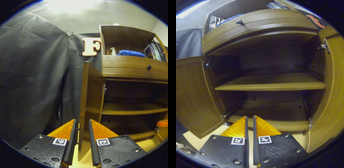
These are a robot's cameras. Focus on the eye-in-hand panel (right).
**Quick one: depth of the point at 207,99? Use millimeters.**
318 millimeters

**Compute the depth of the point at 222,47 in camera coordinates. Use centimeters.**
26.3 centimeters

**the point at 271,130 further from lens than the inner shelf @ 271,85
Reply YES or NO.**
NO

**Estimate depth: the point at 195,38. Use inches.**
16.7 inches

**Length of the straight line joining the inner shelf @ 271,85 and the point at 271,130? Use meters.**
0.229 meters

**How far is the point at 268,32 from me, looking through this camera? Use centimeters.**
19.5 centimeters

